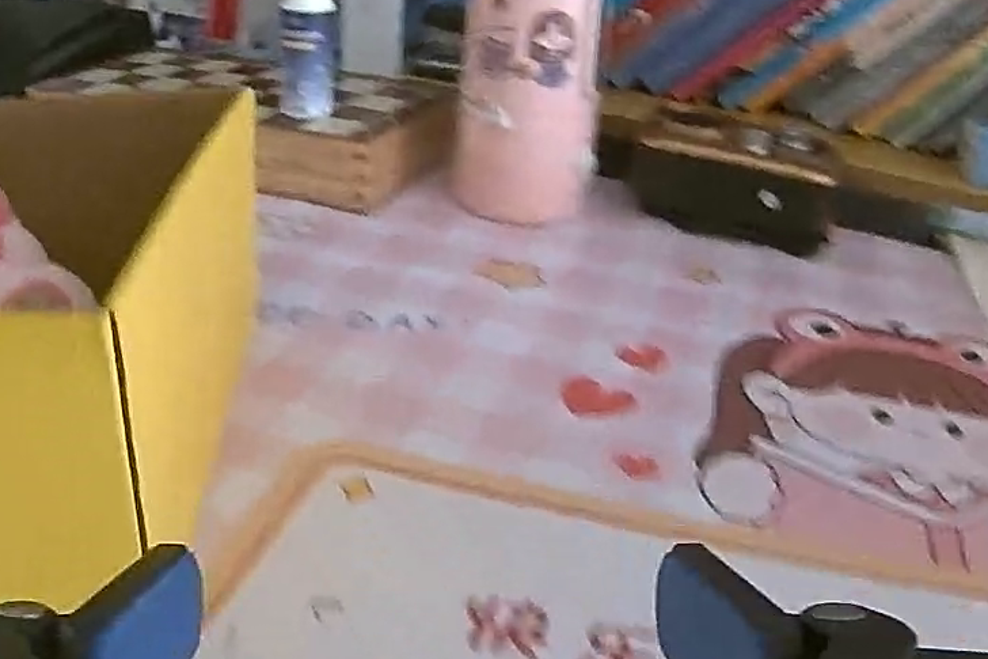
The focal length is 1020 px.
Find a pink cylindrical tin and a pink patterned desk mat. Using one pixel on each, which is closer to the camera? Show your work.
Pink cylindrical tin: at (536, 84), depth ~ 56.7 cm
Pink patterned desk mat: at (597, 533), depth ~ 35.7 cm
Compare the depths: 35.7 < 56.7
Closer: pink patterned desk mat
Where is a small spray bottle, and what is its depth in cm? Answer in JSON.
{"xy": [303, 30], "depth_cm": 59.5}
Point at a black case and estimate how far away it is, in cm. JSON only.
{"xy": [733, 193], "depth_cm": 59.3}
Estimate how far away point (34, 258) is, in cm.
38.9
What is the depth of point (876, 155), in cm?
66.7
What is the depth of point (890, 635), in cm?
8.4
